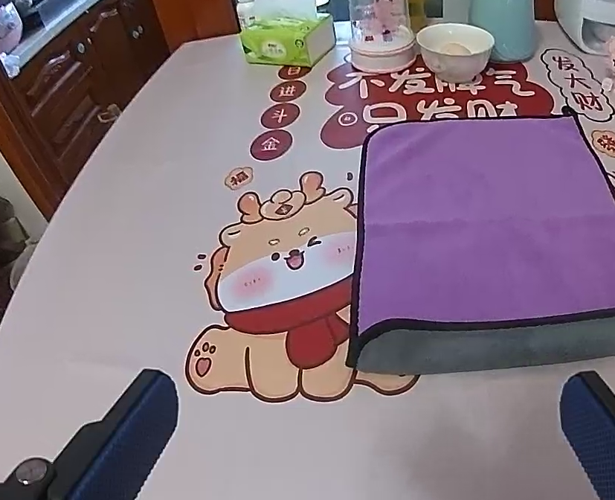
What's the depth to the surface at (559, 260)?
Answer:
385 millimetres
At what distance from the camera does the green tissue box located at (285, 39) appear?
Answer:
678 millimetres
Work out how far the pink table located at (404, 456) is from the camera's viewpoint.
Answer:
310 millimetres
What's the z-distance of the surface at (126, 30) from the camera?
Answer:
1782 millimetres
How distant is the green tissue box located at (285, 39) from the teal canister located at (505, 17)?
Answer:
344 millimetres
